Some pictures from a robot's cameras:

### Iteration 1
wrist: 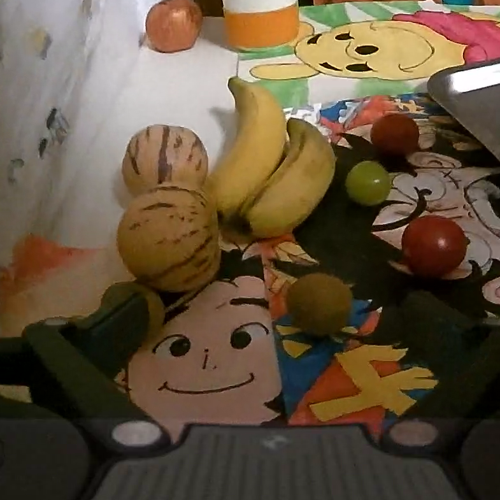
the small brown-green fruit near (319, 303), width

Around 2.9 cm across.


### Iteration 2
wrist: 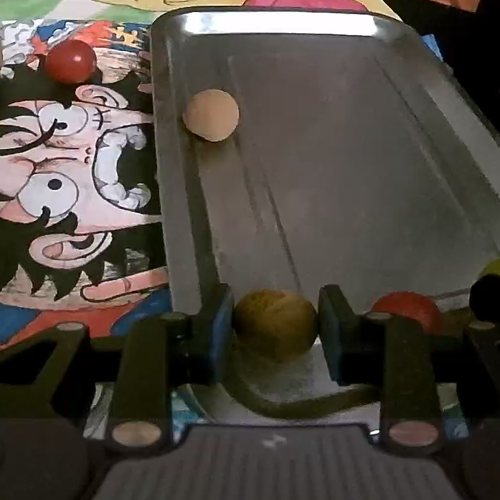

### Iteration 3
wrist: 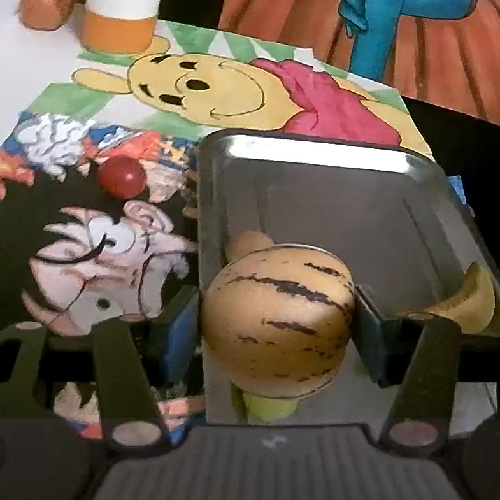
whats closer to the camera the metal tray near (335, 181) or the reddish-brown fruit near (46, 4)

The metal tray, it seems.


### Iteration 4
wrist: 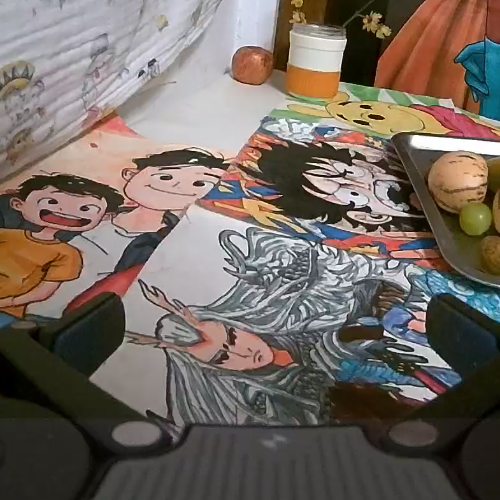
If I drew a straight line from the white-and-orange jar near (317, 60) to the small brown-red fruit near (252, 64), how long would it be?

That's roughly 10.7 cm.

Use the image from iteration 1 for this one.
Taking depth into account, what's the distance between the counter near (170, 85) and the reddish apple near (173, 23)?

approx 9.1 cm

